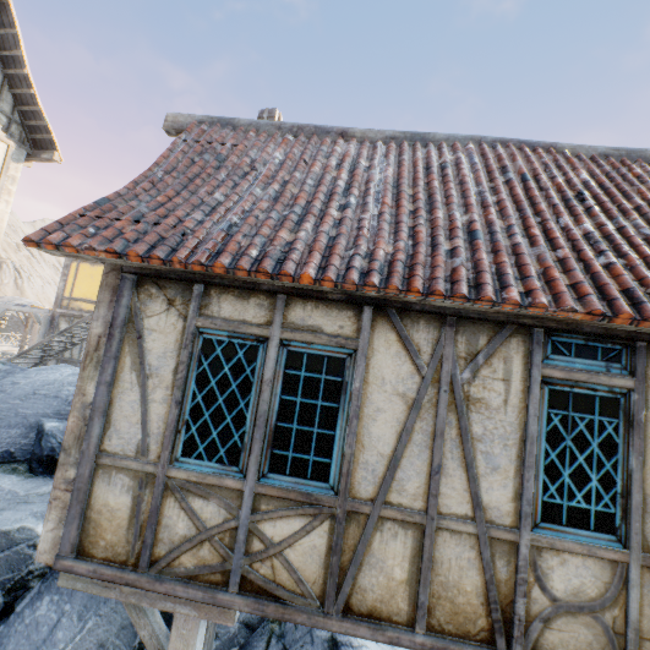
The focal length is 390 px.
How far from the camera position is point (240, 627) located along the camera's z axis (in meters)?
6.22

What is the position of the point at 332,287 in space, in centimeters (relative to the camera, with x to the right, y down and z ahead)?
(6, -35, 350)

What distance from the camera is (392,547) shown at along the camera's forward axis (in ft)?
11.7

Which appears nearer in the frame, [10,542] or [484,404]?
[484,404]

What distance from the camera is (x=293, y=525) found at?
3644 mm

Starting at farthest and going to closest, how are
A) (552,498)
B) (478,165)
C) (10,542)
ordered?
1. (478,165)
2. (10,542)
3. (552,498)

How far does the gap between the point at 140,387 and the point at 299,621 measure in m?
2.56

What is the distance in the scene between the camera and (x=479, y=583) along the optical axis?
11.4ft

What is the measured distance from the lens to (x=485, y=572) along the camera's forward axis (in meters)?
3.47

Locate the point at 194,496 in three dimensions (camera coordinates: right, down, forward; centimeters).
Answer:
(-124, 160, 374)

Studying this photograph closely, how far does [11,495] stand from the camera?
4861mm

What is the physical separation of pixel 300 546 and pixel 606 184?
5.67 metres

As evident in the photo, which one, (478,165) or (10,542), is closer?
(10,542)

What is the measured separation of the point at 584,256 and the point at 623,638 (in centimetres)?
329

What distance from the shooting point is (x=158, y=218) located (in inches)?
164

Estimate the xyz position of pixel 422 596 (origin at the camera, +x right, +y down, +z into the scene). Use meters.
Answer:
(0.83, 2.32, 3.47)

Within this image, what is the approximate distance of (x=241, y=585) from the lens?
3614mm

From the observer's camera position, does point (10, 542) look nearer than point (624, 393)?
No

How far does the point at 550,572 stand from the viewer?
11.4ft

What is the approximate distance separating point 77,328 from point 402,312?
50.4ft

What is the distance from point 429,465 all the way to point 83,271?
1814 cm

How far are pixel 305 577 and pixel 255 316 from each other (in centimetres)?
241

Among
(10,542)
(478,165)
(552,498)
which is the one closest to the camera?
(552,498)
